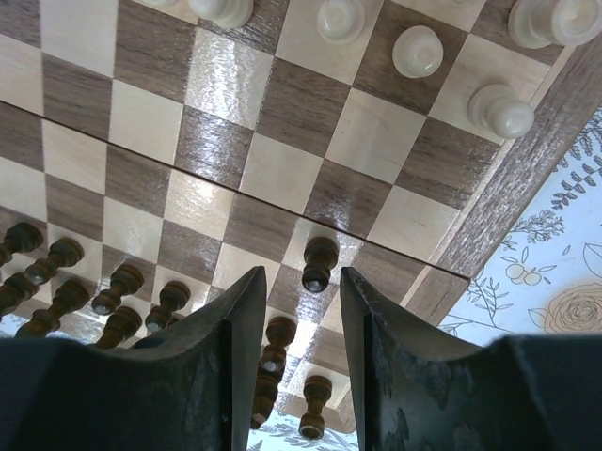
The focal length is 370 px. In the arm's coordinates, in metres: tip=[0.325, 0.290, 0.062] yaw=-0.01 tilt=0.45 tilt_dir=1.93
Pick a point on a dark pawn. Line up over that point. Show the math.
Dark pawn: at (321, 254)
Spot straight below the gripper: (302, 271)
Error right in the image ≈ 0.006 m
Error up in the image ≈ 0.001 m
Image right, in the arm's axes = (cos(yaw), sin(yaw)) = (cos(-0.01), sin(-0.01)) = (1.000, -0.010)
Image up, in the arm's axes = (-sin(yaw), cos(yaw)) = (0.010, 1.000)
Move = error right × image right + error up × image up = 0.006 × (1.000, -0.010) + 0.001 × (0.010, 1.000) = (0.006, 0.001) m
Goal = tip + move = (0.325, 0.290) + (0.006, 0.001) = (0.331, 0.291) m
Length of the move = √(0.006² + 0.001²) = 0.006 m
Lined up to begin with (within 0.02 m)? 0.006 < 0.02, so yes
